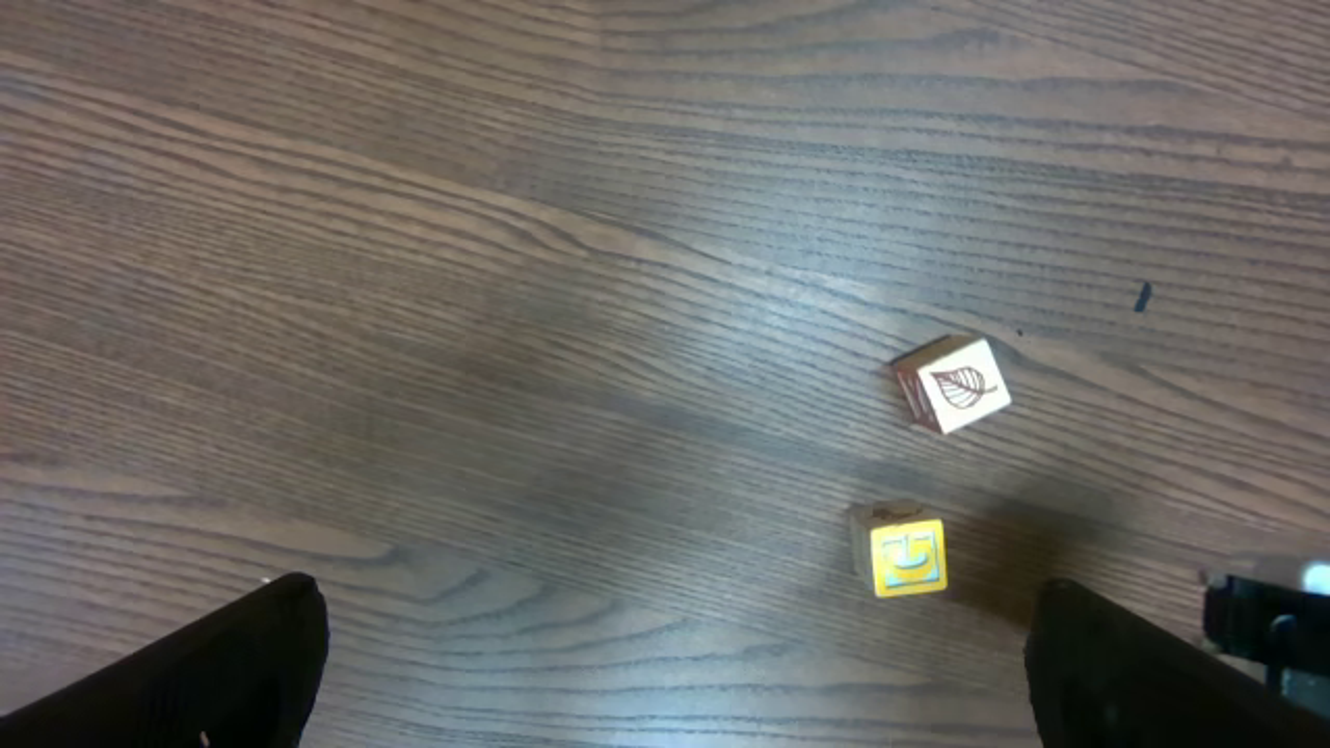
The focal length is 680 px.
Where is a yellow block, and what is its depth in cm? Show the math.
Position in the image: (907, 543)
Opposite edges: (871, 563), (945, 554)
Span in the image = sqrt((945 - 871)**2 + (563 - 554)**2) = 75 px
True span ~ 3.0 cm
Depth = focal length * true span / span in the image = 680 * 3.0 / 75 = 27.2 cm
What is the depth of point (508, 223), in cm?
28.9
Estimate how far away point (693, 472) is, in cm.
29.9
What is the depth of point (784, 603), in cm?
30.5
